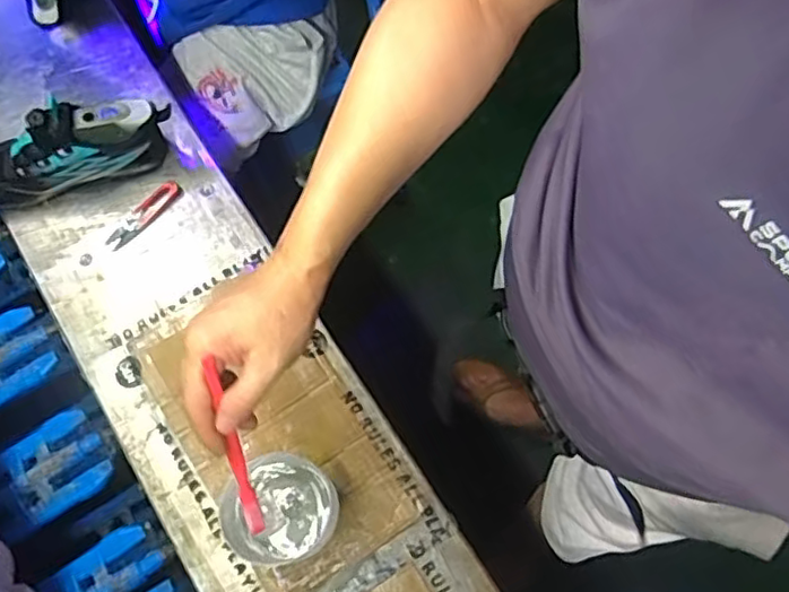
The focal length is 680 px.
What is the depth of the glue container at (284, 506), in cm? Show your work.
Edge pixels: (219, 508), (340, 508)
True span across the line of sight ≈ 11.3 cm
Apparent span = 340 − 219 = 121 px
Distance from the camera = focal length × true span / apparent span = 680 × 11.3 / 121 = 63.5 cm
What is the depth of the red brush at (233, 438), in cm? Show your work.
Edge pixels: (205, 358), (258, 534)
True span across the line of sight ≈ 13.2 cm
Apparent span = √((258 − 205)² + (534 − 358)²) = 184 px
Distance from the camera = focal length × true span / apparent span = 680 × 13.2 / 184 = 48.8 cm
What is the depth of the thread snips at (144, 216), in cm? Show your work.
Edge pixels: (107, 246), (178, 183)
True span across the line of sight ≈ 10.7 cm
Apparent span = √((178 − 107)² + (246 − 183)²) = 95 px
Distance from the camera = focal length × true span / apparent span = 680 × 10.7 / 95 = 76.6 cm
